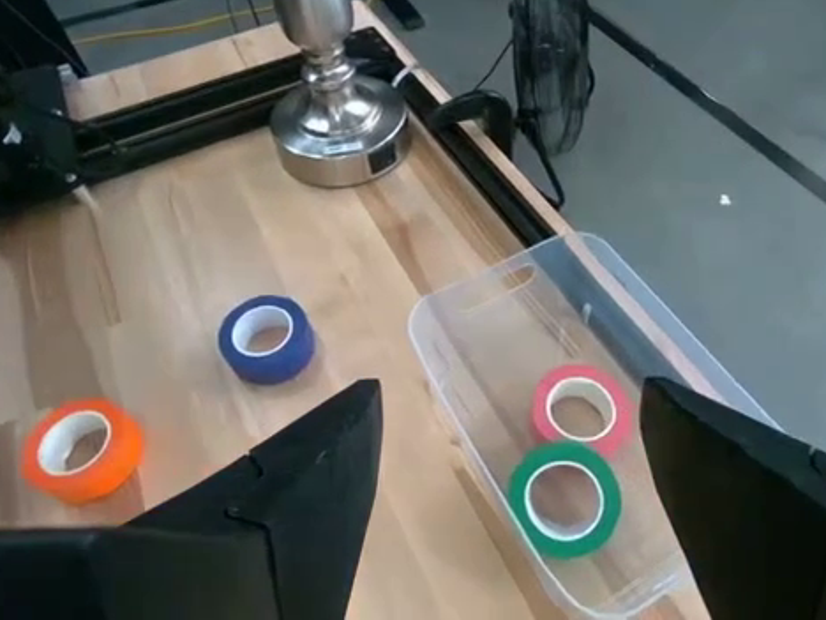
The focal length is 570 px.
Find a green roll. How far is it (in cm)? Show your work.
Position in the image: (558, 543)
Endpoints: (540, 446), (592, 550)
Size in pixels = sqrt((592 - 540)**2 + (550 - 446)**2) = 116 px
True size ~ 6.0 cm
Depth = focal length * true size / size in pixels = 570 * 6.0 / 116 = 29.5 cm
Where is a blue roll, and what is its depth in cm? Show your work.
Position in the image: (265, 366)
Endpoints: (226, 361), (308, 320)
Size in pixels = sqrt((308 - 226)**2 + (361 - 320)**2) = 92 px
True size ~ 6.1 cm
Depth = focal length * true size / size in pixels = 570 * 6.1 / 92 = 37.8 cm
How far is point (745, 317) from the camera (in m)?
1.442
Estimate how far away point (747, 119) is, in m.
1.917
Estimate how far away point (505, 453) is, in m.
0.368
